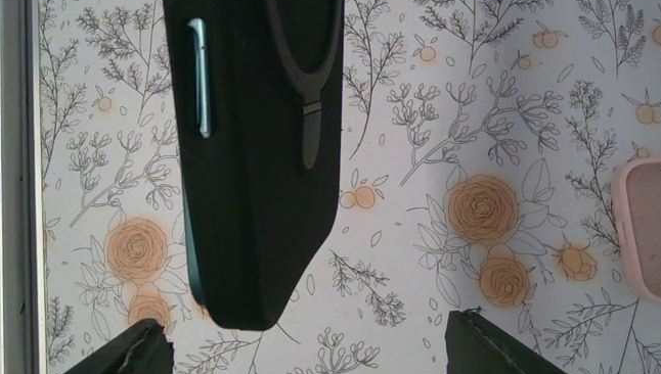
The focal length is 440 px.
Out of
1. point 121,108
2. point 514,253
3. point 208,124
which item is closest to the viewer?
point 208,124

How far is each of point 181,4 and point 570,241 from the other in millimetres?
243

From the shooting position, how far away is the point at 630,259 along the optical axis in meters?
0.236

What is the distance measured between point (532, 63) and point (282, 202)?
0.223 m

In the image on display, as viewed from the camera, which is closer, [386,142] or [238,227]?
[238,227]

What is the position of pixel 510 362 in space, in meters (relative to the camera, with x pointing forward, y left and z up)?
(0.069, -0.027, -0.027)

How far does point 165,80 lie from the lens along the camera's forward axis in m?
0.271

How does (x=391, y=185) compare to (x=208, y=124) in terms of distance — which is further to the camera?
(x=391, y=185)

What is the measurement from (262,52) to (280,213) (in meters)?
0.032

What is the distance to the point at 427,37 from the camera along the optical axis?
26.6 centimetres

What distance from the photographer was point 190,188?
0.077 metres

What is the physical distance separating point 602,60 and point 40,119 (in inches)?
13.58

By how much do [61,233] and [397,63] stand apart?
231 mm

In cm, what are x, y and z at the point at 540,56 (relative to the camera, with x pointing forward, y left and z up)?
(26.1, -12.1, 7.6)

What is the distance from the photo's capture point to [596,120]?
0.836ft

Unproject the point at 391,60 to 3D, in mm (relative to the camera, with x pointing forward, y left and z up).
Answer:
(265, -36, 76)

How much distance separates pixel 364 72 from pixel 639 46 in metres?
0.155

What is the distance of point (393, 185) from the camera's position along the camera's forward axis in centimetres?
25.6

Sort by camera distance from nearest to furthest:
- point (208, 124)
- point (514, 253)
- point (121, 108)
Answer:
1. point (208, 124)
2. point (514, 253)
3. point (121, 108)

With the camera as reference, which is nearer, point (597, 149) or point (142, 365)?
point (142, 365)

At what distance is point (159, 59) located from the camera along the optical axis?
0.273m

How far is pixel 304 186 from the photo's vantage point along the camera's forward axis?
0.347 feet

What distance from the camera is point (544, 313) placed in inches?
9.56
